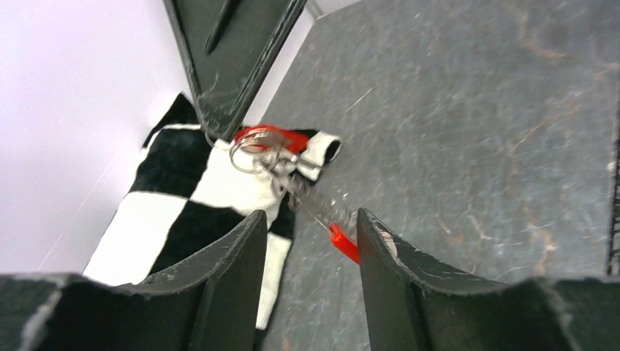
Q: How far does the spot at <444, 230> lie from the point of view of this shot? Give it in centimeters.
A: ~40cm
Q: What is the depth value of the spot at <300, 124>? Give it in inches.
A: ~29in
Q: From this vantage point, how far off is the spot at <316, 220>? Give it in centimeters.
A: ~51cm
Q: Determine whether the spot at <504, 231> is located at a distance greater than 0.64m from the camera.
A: no
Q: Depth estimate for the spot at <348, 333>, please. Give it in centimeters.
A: ~41cm
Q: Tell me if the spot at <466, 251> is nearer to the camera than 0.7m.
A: yes
